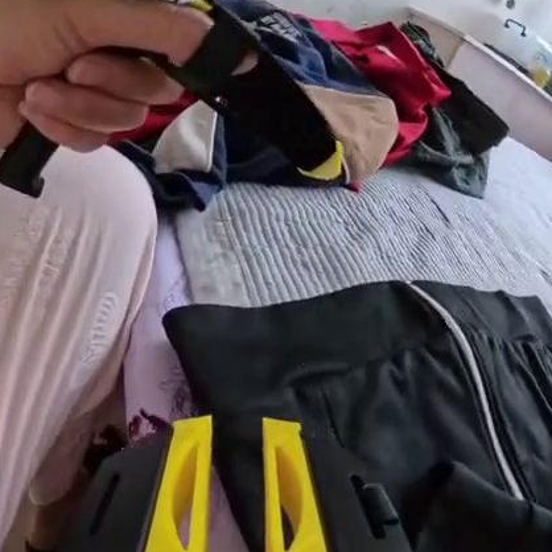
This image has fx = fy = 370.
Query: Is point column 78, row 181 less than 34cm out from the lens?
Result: Yep
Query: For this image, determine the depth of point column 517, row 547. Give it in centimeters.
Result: Approx. 17.8cm
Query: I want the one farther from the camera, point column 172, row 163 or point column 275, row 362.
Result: Point column 172, row 163
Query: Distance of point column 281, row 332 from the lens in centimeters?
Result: Approx. 26.2cm
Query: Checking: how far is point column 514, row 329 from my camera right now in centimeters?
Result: Approx. 37.3cm
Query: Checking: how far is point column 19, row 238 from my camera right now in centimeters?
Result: Approx. 18.6cm
